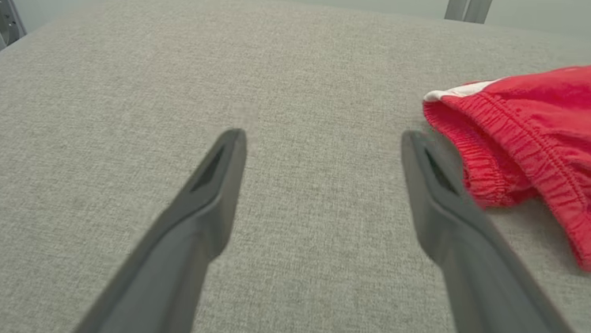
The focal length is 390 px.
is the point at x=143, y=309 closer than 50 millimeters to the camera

no

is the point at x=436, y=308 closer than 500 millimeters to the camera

yes

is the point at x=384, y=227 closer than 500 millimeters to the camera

yes

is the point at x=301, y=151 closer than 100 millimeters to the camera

no

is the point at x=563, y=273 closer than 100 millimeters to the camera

no

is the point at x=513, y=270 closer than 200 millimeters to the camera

yes

